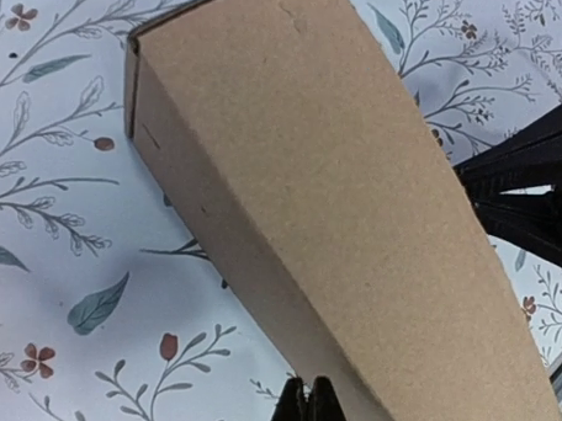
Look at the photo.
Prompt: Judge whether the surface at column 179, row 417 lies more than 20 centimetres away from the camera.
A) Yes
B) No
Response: B)

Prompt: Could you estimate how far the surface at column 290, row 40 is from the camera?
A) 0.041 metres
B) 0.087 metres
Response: B)

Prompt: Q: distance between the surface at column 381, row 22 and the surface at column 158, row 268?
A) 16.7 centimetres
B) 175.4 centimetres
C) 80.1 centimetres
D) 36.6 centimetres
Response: A)

